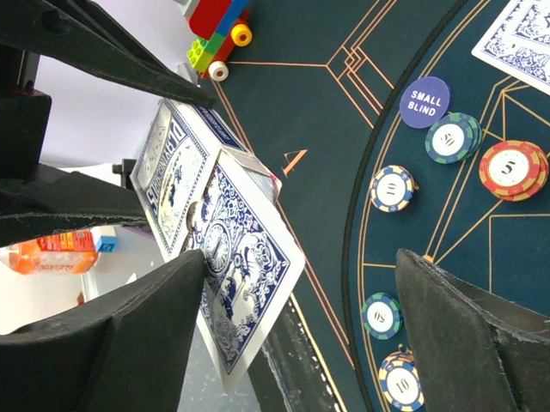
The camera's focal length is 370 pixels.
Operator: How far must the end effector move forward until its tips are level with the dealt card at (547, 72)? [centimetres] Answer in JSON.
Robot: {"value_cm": 17.8}
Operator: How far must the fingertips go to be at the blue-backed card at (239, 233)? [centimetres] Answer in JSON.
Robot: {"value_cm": 3.2}
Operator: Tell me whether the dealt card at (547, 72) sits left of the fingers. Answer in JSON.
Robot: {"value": false}
